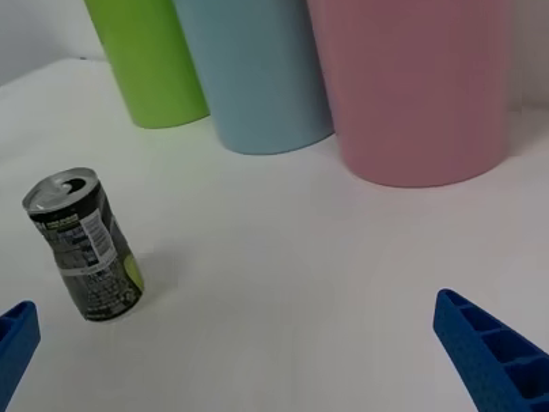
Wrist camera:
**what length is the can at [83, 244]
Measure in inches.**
4.4

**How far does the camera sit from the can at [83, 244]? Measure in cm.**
35.6

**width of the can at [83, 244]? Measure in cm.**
4.8

